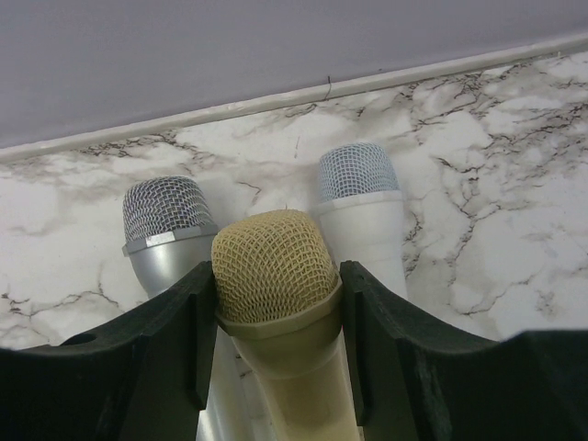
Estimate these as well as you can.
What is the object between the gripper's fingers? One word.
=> Microphone
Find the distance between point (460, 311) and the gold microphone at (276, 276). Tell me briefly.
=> Roughly 153 mm.
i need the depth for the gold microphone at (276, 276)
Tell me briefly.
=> I'd say 118 mm.
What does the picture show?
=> A black gripper is around a gold-toned microphone, with a silver one and a white one lying beside it on a marble-patterned surface.
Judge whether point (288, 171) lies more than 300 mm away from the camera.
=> No
